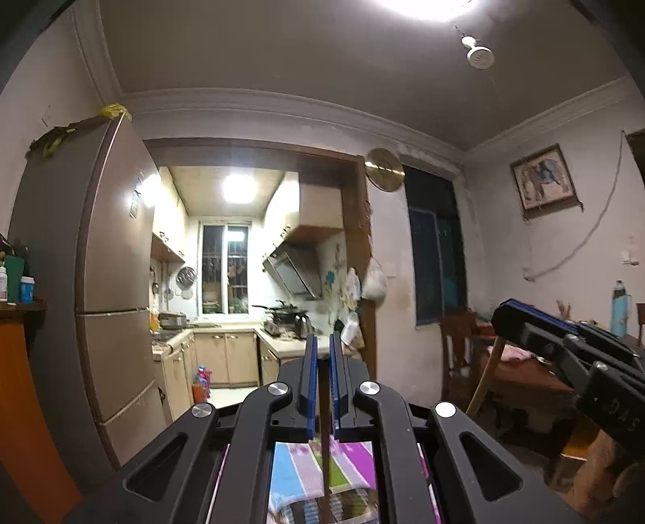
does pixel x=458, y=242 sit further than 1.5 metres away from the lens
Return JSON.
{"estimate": true}
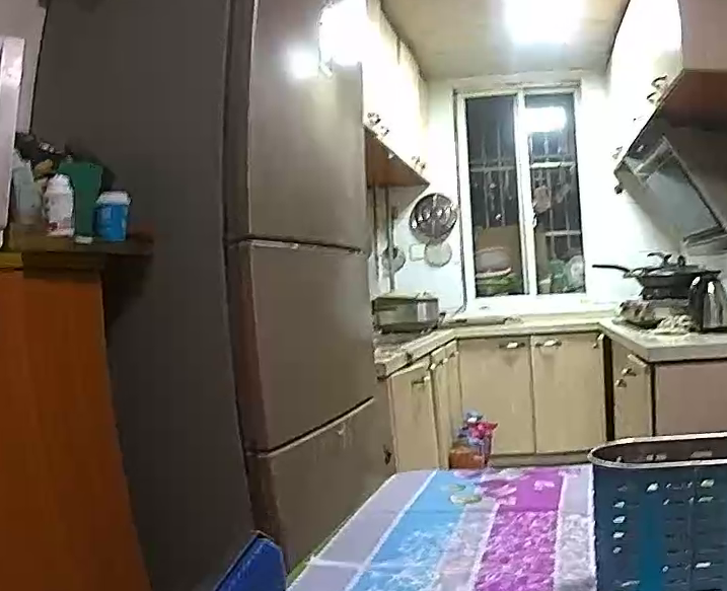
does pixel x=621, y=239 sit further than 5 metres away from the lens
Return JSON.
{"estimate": false}
